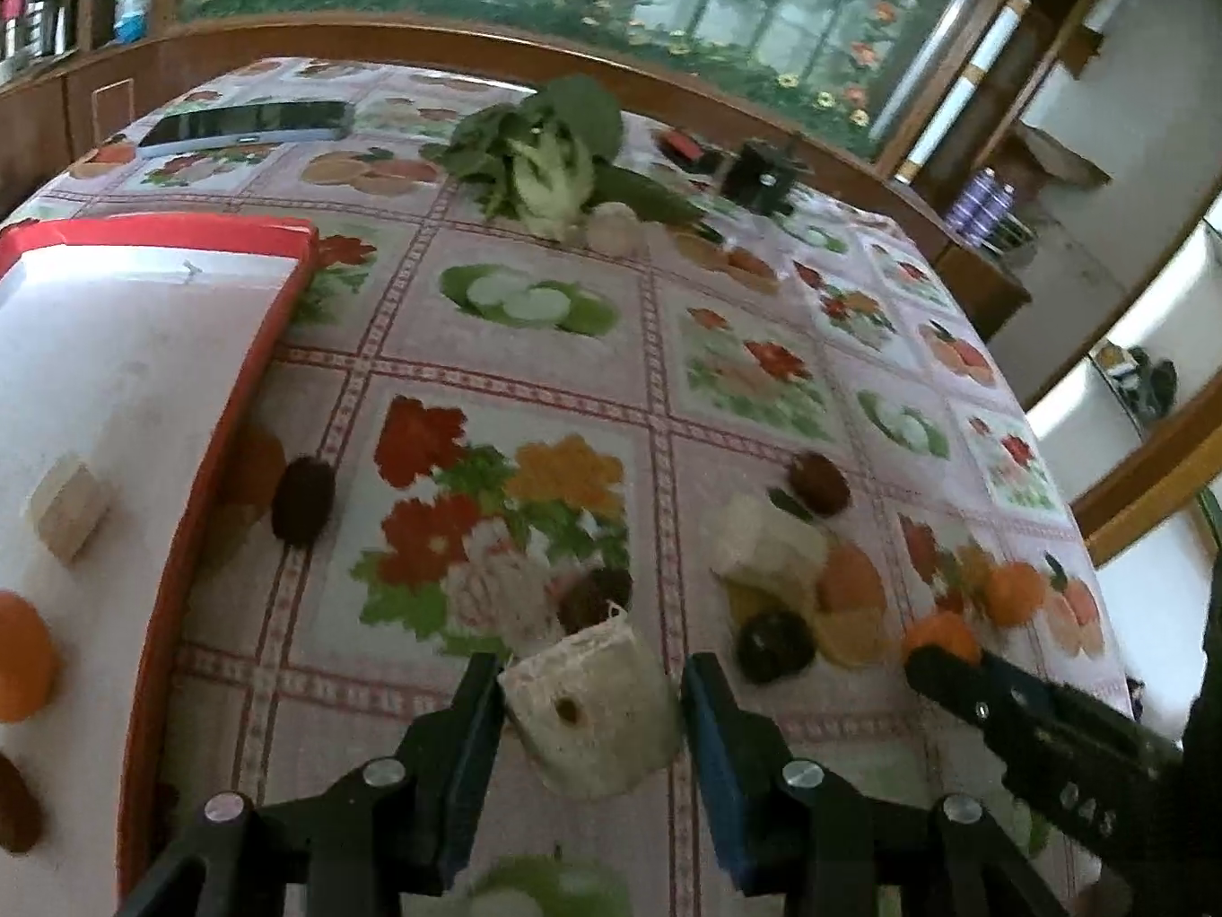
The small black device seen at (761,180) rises 5.8 cm from the work surface.
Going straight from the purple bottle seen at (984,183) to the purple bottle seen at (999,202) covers 6.3 cm.
